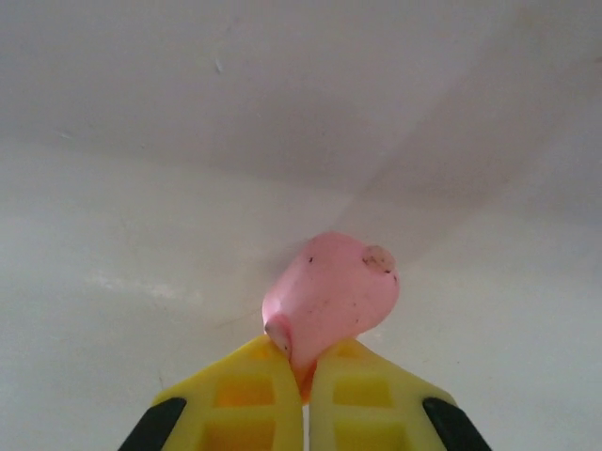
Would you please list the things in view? A pink toy, yellow gripper fingers with black parts, and a pale surface.
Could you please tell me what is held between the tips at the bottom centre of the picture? It looks like a small, rounded pink toy, possibly a pig, with a few dark specks on it.
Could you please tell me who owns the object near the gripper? Sorry, the photo can't tell me that.
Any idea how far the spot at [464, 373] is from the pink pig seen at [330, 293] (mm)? 59 millimetres.
